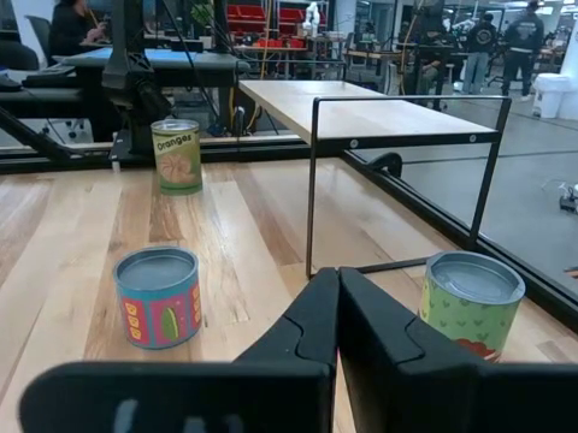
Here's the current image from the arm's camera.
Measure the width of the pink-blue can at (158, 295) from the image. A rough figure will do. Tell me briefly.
I'd say 6 centimetres.
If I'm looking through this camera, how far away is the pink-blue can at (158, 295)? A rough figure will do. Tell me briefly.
The pink-blue can at (158, 295) sits about 29 centimetres away.
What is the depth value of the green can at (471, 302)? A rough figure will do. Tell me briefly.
I'd estimate 25 centimetres.
